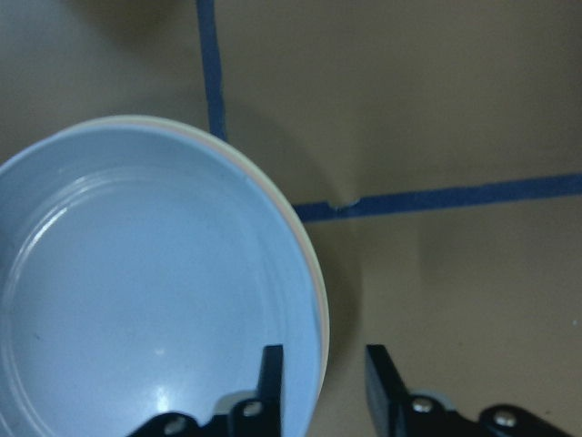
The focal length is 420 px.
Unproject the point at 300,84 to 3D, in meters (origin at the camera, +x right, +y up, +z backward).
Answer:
(0.004, 0.068, -0.214)

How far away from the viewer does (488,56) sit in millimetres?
198

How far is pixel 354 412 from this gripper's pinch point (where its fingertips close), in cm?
7.7

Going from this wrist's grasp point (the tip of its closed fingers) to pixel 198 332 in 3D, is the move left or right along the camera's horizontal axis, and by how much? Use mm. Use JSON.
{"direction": "left", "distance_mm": 61}

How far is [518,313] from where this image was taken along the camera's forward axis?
0.668 feet

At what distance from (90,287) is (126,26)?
0.142m

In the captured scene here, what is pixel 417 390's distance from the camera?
0.701ft

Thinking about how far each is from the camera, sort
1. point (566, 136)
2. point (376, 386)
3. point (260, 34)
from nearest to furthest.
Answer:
point (376, 386) < point (566, 136) < point (260, 34)

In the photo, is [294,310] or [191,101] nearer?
[294,310]

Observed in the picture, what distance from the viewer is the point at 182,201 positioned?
0.216 meters

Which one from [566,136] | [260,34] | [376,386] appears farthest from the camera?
[260,34]

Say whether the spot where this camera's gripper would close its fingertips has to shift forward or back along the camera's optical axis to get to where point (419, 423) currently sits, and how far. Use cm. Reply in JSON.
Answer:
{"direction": "back", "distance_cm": 5.5}

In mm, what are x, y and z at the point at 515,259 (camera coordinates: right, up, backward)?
(106, -20, -202)

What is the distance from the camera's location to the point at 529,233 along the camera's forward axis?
0.200 metres

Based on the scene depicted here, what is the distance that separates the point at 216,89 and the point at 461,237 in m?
0.145

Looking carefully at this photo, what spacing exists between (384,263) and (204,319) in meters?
0.098

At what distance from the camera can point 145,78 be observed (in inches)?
9.00

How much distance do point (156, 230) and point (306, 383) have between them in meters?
0.107

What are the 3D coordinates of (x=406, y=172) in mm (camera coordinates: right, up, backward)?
(56, 23, -208)

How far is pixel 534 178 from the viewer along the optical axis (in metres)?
0.198

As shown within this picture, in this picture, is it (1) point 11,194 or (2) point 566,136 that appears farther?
(1) point 11,194

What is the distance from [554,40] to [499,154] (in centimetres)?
5.6

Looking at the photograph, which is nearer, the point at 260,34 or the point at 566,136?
the point at 566,136

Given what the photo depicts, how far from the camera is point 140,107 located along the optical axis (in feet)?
0.755

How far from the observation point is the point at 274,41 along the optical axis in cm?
21.5

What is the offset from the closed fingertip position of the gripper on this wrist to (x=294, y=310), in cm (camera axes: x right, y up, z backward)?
(-1.1, 1.3, -4.3)

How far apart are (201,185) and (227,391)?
10.7 cm
